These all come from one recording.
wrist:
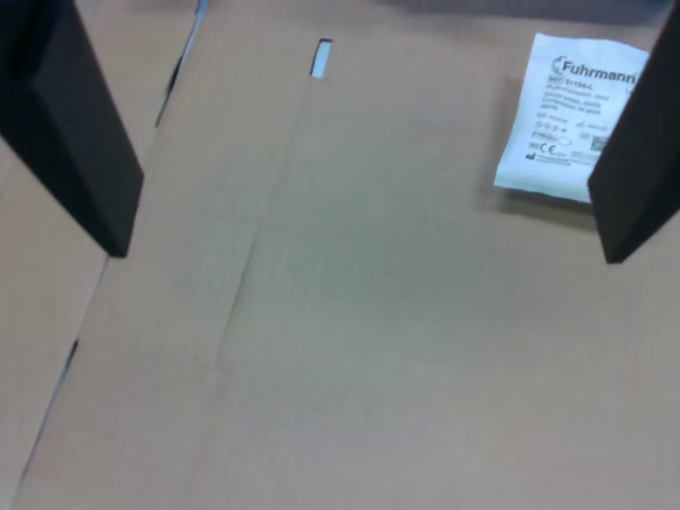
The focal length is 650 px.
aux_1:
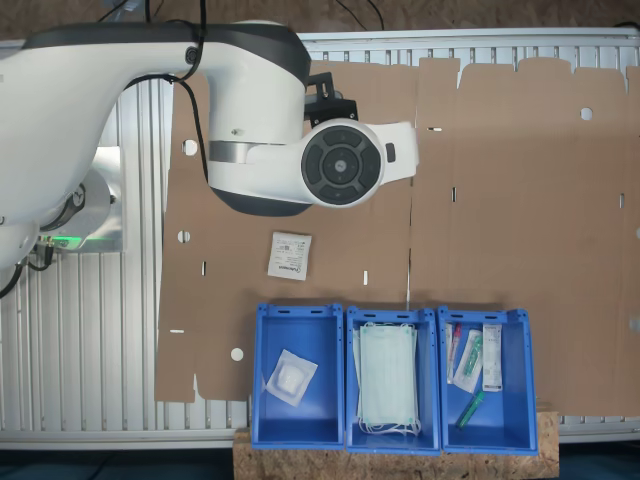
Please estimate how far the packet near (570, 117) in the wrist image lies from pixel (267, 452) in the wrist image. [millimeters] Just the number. 217
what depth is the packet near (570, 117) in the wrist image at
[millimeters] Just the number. 328
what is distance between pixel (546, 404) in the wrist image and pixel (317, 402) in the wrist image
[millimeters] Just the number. 105
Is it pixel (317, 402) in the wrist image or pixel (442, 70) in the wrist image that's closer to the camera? pixel (317, 402) in the wrist image
